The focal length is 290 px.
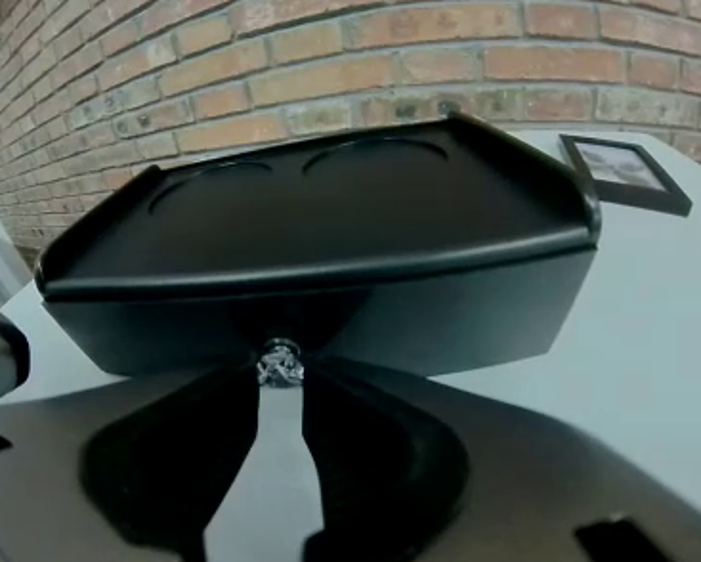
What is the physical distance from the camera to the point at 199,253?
112mm

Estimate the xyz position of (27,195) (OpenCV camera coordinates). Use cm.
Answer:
(-118.3, -25.4, 62.2)

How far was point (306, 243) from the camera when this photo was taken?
0.11 metres

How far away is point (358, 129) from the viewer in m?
0.40

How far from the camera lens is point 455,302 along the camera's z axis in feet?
0.39

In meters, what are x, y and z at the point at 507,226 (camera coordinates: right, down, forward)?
(0.066, -0.020, 0.115)

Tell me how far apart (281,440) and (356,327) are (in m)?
0.06

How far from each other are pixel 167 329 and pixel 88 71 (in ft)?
2.20

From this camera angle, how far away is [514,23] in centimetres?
27.1

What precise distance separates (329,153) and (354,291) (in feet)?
0.32

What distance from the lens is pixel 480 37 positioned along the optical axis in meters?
0.29

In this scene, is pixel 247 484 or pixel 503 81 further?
pixel 503 81

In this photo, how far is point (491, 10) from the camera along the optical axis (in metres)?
0.26

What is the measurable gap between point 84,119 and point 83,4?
0.27 m

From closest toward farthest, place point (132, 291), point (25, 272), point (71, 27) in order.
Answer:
point (132, 291) → point (71, 27) → point (25, 272)

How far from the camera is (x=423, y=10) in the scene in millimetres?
275

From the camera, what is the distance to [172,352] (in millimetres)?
126

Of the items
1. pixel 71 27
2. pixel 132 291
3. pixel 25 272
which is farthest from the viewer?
pixel 25 272

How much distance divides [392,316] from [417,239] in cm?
3.3

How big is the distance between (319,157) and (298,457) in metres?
0.15

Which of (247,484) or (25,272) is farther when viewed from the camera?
(25,272)

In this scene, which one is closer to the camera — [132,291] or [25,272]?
[132,291]

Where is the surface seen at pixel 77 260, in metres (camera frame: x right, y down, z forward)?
(-0.141, -0.004, 0.110)
